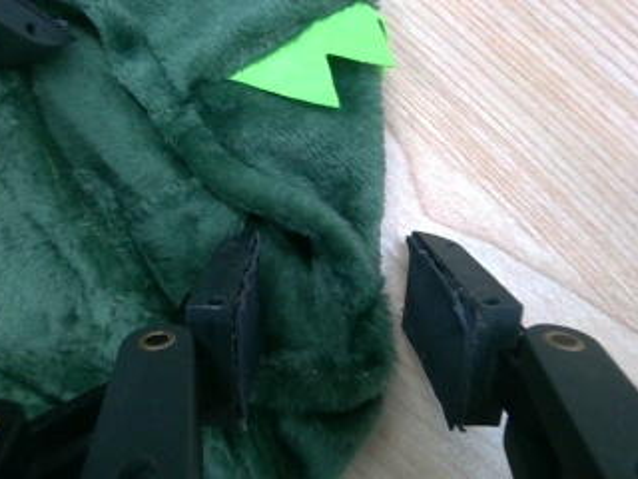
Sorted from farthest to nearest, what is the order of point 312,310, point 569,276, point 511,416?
point 569,276, point 312,310, point 511,416

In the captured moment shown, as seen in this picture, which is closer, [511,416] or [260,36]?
[511,416]

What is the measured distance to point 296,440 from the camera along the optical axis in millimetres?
87

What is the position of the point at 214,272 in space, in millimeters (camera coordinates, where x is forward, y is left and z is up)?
(78, 19, -6)

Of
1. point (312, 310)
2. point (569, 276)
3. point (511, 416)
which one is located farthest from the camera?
point (569, 276)

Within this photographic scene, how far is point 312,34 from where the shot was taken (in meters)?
0.092

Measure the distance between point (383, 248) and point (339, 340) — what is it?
0.102ft

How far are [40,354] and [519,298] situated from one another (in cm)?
11.2

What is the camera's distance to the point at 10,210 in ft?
0.303

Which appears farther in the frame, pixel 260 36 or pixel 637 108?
pixel 637 108

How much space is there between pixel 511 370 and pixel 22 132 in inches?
4.38

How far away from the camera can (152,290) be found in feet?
0.304

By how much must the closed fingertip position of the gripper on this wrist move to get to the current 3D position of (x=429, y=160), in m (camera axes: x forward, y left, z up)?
(0.006, -0.026, 0.028)

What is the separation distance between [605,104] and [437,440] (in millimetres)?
99

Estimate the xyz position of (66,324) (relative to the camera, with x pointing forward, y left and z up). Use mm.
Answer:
(88, 53, -18)

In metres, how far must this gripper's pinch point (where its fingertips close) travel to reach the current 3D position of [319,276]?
0.021

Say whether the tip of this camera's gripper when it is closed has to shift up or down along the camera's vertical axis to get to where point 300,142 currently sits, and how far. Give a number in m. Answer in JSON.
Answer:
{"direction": "up", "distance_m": 0.027}

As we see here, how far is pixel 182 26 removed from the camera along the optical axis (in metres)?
0.096

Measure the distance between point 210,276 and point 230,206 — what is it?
0.023 m

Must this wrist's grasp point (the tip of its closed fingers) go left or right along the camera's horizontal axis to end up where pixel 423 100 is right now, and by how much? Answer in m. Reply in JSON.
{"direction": "right", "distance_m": 0.026}

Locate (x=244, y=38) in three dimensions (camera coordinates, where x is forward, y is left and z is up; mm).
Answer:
(92, 16, 43)

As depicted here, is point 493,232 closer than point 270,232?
No

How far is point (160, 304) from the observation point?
92 millimetres

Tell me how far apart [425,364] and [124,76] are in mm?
91

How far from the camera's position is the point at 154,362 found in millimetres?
61

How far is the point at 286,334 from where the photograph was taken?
9.0 cm

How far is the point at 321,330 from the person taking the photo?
0.296 ft
